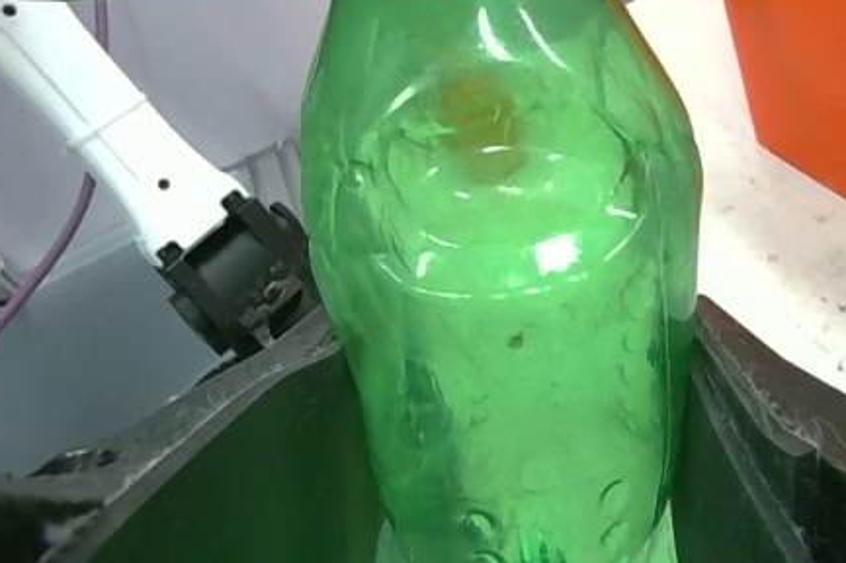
Prompt: What is the distance that the fingertips are from the bottle at (x=501, y=163) (centimetres)? Just the number.
Response: 5.5

